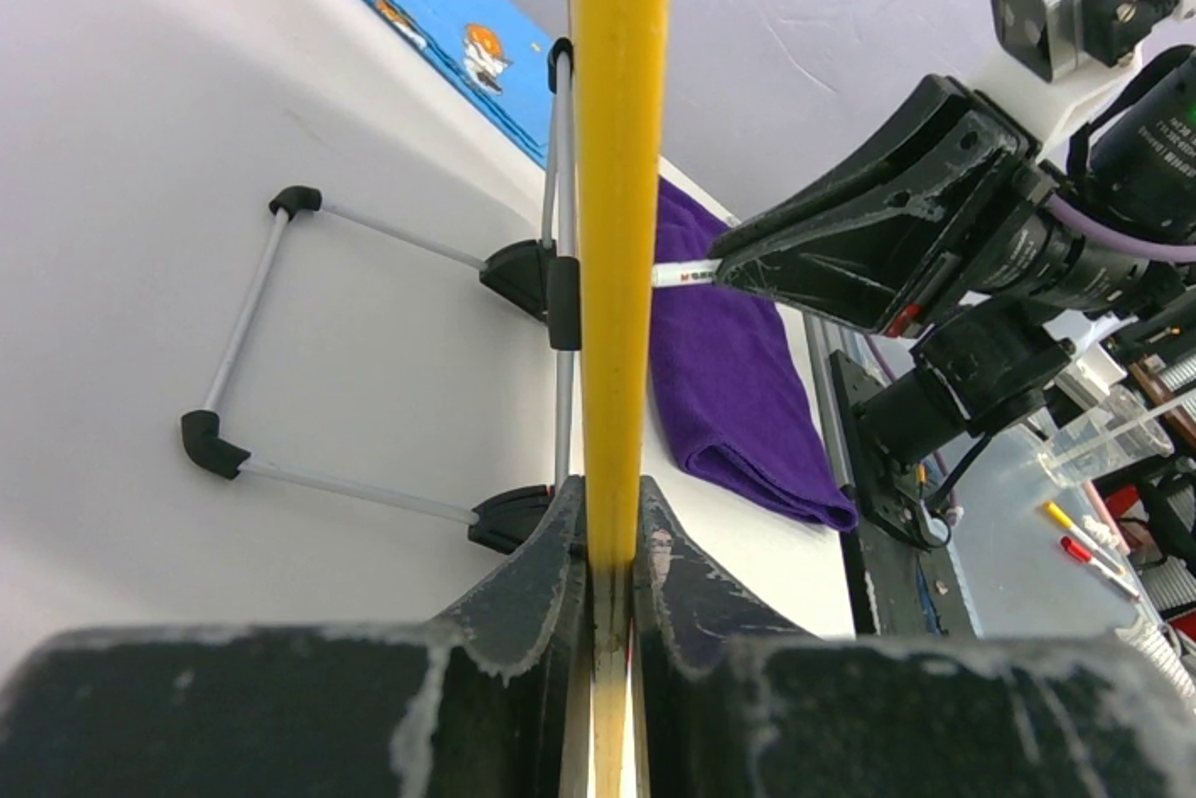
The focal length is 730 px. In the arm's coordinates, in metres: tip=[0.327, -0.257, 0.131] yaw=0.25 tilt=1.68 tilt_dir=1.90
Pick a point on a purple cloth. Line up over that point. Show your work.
Purple cloth: pixel (732, 400)
Spot straight below the gripper: (374, 706)
Error right in the picture ≈ 0.168 m
Error up in the picture ≈ 0.227 m
Picture right, in the arm's axes = (cos(yaw), sin(yaw)) = (cos(0.25), sin(0.25)) = (0.969, 0.247)
Picture up, in the arm's axes = (-sin(yaw), cos(yaw)) = (-0.247, 0.969)
Move = error right × picture right + error up × picture up = 0.168 × (0.969, 0.247) + 0.227 × (-0.247, 0.969) = (0.107, 0.261) m
Target = tip + move = (0.327, -0.257) + (0.107, 0.261) = (0.434, 0.004) m
Distance to move = √(0.107² + 0.261²) = 0.282 m
Already lined up (within 0.02 m)? 0.282 ≥ 0.02, so no
